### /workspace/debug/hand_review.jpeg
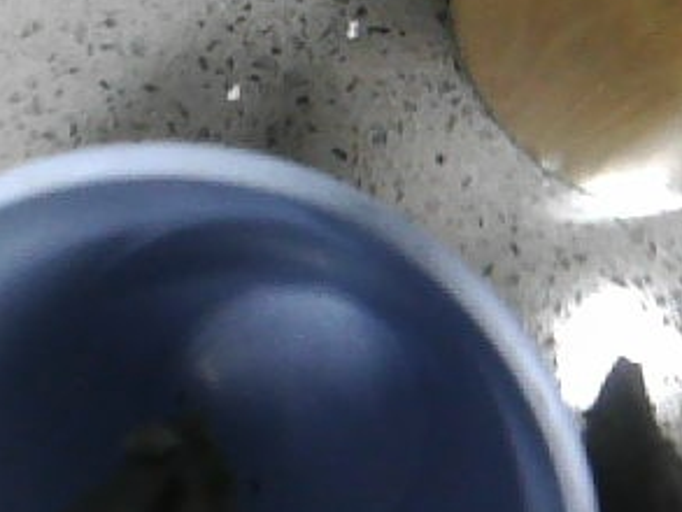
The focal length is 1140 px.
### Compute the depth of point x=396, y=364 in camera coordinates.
19.5 centimetres.

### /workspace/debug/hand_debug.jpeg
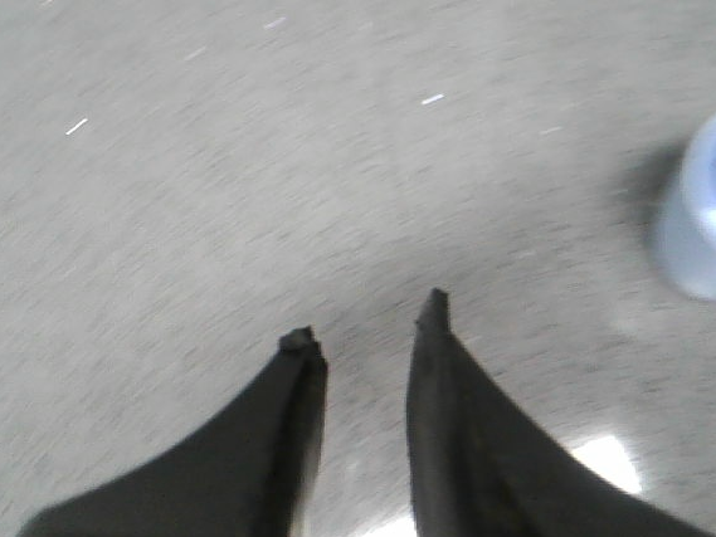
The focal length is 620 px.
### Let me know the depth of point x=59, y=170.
41.0 centimetres.

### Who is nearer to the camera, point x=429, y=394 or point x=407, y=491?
Point x=429, y=394.

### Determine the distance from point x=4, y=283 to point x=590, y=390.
35.5 centimetres.

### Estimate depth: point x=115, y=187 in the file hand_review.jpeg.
11.1 centimetres.

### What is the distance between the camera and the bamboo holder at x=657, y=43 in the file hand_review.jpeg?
10.4 centimetres.

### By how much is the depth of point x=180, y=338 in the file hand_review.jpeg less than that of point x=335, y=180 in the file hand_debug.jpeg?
18.1 centimetres.

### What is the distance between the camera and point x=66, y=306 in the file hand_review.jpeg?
15.0 centimetres.

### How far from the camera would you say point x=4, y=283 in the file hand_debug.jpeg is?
39.9 centimetres.

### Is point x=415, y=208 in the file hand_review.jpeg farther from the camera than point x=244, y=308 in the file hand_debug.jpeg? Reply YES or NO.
NO.

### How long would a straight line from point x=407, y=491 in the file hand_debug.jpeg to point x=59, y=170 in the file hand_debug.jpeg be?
29.6 centimetres.

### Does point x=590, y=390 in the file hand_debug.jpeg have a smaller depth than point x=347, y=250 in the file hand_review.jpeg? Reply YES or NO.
NO.

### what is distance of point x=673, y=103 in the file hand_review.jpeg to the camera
11.6 centimetres.

